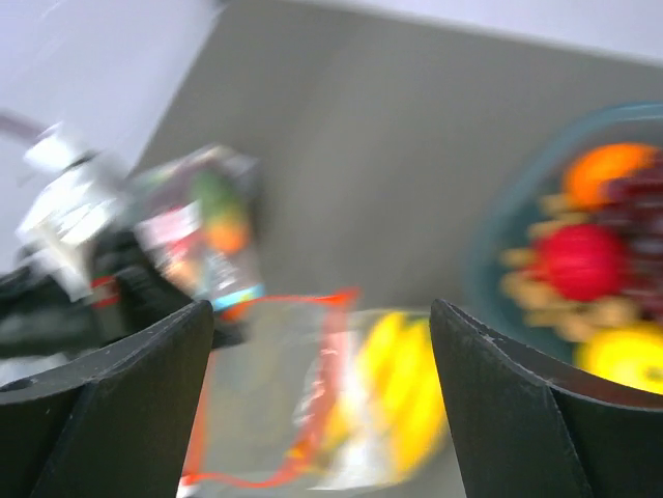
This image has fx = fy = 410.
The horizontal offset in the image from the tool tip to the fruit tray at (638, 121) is 0.27 m right.
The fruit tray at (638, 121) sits 0.35 m from the camera.
